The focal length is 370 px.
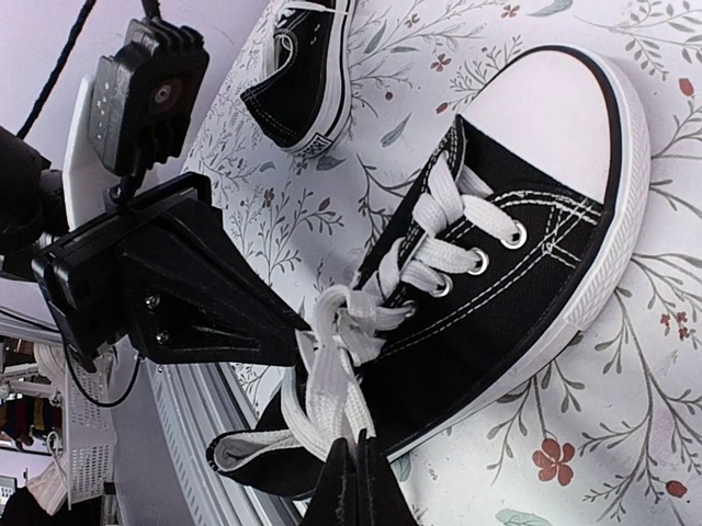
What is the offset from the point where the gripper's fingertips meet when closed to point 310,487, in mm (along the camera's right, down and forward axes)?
(-21, 55, 61)

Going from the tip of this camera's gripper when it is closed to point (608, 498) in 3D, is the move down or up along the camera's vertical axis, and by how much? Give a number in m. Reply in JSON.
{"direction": "down", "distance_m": 0.031}

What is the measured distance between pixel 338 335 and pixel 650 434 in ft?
0.376

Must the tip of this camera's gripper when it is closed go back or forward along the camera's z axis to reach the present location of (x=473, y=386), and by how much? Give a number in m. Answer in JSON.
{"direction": "forward", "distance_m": 0.025}

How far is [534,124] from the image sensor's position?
0.357 ft

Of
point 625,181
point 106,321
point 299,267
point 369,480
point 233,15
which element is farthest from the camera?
point 233,15

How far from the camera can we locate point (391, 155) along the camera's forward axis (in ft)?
0.702

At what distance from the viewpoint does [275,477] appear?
0.163 meters

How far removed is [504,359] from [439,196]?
0.194 feet

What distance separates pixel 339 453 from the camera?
0.267ft

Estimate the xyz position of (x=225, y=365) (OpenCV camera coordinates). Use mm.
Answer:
(-109, 89, 298)

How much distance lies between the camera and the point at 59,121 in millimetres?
479

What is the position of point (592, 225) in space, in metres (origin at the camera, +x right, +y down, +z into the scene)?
(0.073, -0.011, 0.097)

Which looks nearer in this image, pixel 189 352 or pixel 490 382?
pixel 490 382

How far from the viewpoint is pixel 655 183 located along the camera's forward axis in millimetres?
106

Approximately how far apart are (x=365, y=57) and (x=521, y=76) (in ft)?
0.588

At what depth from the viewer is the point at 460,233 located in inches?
4.94

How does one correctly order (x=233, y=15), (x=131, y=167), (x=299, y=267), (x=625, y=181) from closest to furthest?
1. (x=625, y=181)
2. (x=131, y=167)
3. (x=299, y=267)
4. (x=233, y=15)

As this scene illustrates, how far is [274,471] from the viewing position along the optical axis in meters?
0.163

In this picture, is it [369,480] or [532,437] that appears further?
[532,437]

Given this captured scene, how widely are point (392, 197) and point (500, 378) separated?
4.75 inches

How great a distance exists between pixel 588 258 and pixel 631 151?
1.47 inches

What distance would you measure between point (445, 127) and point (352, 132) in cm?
8.0

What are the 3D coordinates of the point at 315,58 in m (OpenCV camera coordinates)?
(-0.028, -0.151, 0.251)

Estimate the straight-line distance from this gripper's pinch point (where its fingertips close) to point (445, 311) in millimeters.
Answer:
60

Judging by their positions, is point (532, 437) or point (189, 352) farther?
point (189, 352)

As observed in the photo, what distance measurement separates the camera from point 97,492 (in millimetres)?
556
